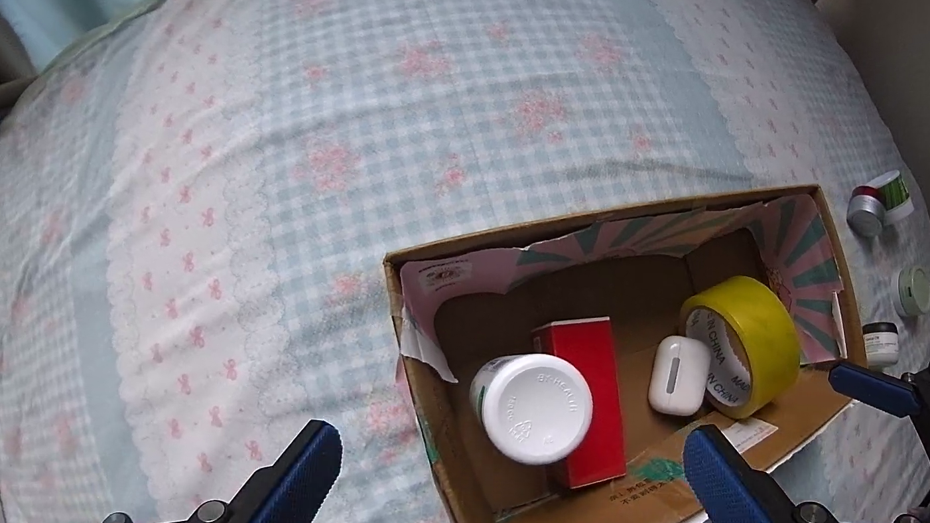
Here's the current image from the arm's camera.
**Question:** Seen in the photo, is the red box seen at (x=582, y=342) positioned left or right of the yellow tape roll?
(a) right
(b) left
**Answer:** b

**Question:** Does the white bottle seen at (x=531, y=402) have a width smaller than 26 mm?
(a) Yes
(b) No
**Answer:** b

**Question:** Direction check: does moving the white bottle to the yellow tape roll mean going left or right in the image?
(a) right
(b) left
**Answer:** a

**Question:** Looking at the picture, is the white bottle down or up from the yellow tape roll? Just say which.
(a) down
(b) up
**Answer:** a

